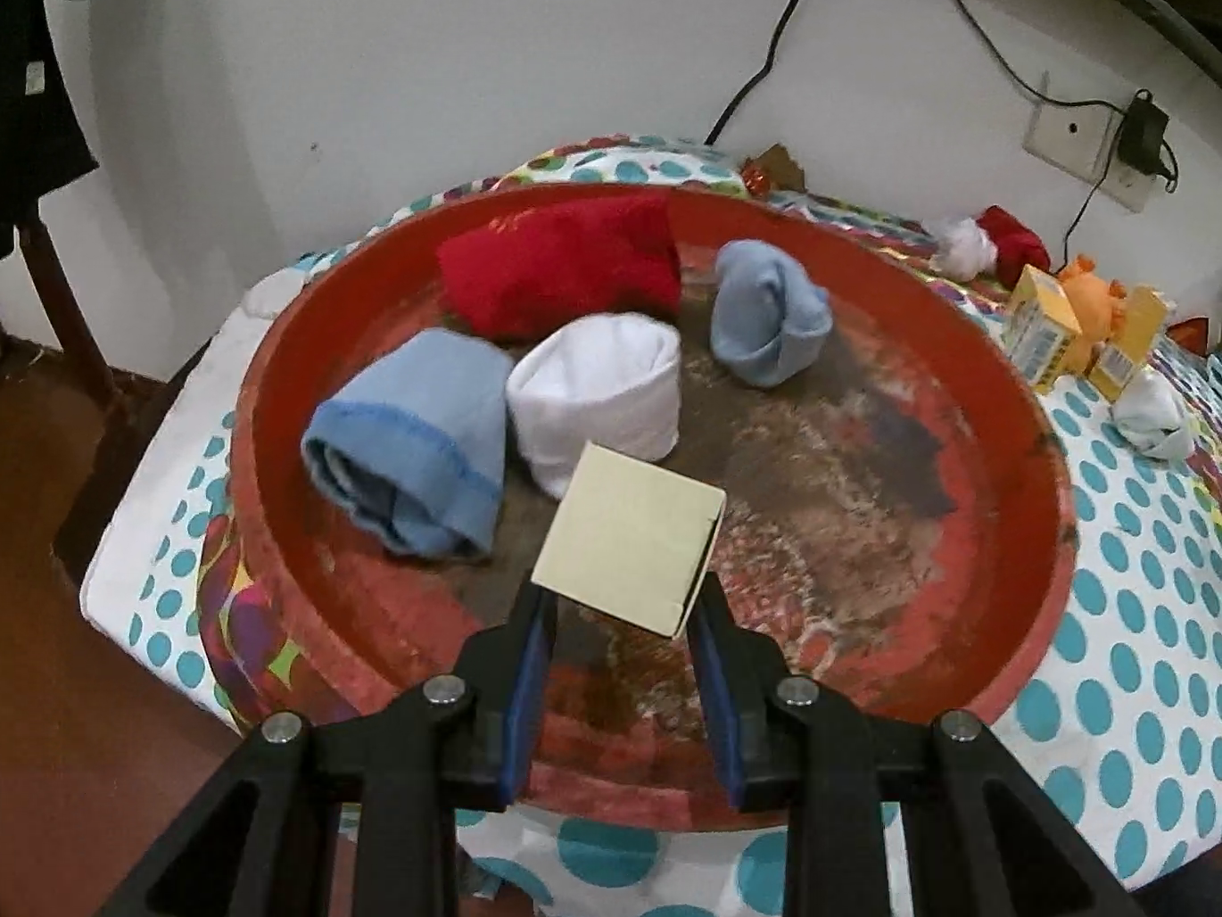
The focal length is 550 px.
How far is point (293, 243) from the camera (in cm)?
61.0
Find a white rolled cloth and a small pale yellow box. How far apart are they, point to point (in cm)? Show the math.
White rolled cloth: pixel (601, 393), depth ≈ 16.5 cm
Small pale yellow box: pixel (628, 541), depth ≈ 10.0 cm
Offset in the image plane ≈ 3.3 cm
Depth offset = 16.5 - 10.0 = 6.5 cm
Distance = √(offset in the image plane² + depth offset²) = √(3.3² + 6.5²) = 7.3 cm
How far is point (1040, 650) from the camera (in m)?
0.110
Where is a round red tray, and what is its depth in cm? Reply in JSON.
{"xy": [1028, 437], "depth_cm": 18.7}
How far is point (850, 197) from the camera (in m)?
0.446
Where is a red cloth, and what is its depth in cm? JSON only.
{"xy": [560, 273], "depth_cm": 22.2}
